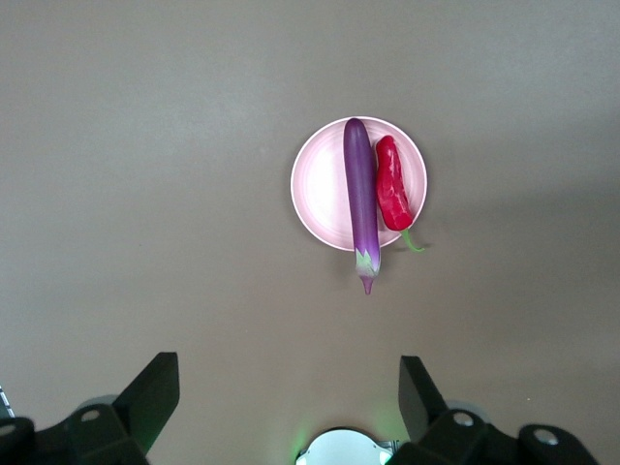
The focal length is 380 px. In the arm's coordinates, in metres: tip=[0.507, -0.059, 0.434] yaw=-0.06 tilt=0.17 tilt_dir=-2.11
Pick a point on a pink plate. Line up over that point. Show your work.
Pink plate: at (320, 194)
Spot straight below the gripper: (327, 211)
Error right in the picture ≈ -0.012 m
Error up in the picture ≈ 0.026 m
Picture right, in the arm's axes = (cos(yaw), sin(yaw)) = (cos(-0.06), sin(-0.06)) = (0.998, -0.060)
Picture up, in the arm's axes = (-sin(yaw), cos(yaw)) = (0.060, 0.998)
Move = error right × picture right + error up × picture up = -0.012 × (0.998, -0.060) + 0.026 × (0.060, 0.998) = (-0.010, 0.027) m
Target = tip + move = (0.507, -0.059) + (-0.010, 0.027) = (0.497, -0.032) m
Length of the move = √((-0.010)² + 0.027²) = 0.029 m
Lined up before moving (within 0.02 m)? 0.029 ≥ 0.02, so no
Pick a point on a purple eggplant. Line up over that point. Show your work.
Purple eggplant: at (360, 167)
Spot straight below the gripper: (327, 211)
Error right in the picture ≈ 0.048 m
Error up in the picture ≈ 0.069 m
Picture right, in the arm's axes = (cos(yaw), sin(yaw)) = (cos(-0.06), sin(-0.06)) = (0.998, -0.060)
Picture up, in the arm's axes = (-sin(yaw), cos(yaw)) = (0.060, 0.998)
Move = error right × picture right + error up × picture up = 0.048 × (0.998, -0.060) + 0.069 × (0.060, 0.998) = (0.052, 0.066) m
Target = tip + move = (0.507, -0.059) + (0.052, 0.066) = (0.559, 0.007) m
Length of the move = √(0.052² + 0.066²) = 0.084 m
Lined up before moving (within 0.02 m)? 0.084 ≥ 0.02, so no
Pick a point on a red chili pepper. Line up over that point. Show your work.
Red chili pepper: at (390, 189)
Spot straight below the gripper: (327, 211)
Error right in the picture ≈ 0.090 m
Error up in the picture ≈ 0.037 m
Picture right, in the arm's axes = (cos(yaw), sin(yaw)) = (cos(-0.06), sin(-0.06)) = (0.998, -0.060)
Picture up, in the arm's axes = (-sin(yaw), cos(yaw)) = (0.060, 0.998)
Move = error right × picture right + error up × picture up = 0.090 × (0.998, -0.060) + 0.037 × (0.060, 0.998) = (0.092, 0.032) m
Target = tip + move = (0.507, -0.059) + (0.092, 0.032) = (0.599, -0.027) m
Length of the move = √(0.092² + 0.032²) = 0.097 m
Lined up before moving (within 0.02 m)? 0.097 ≥ 0.02, so no
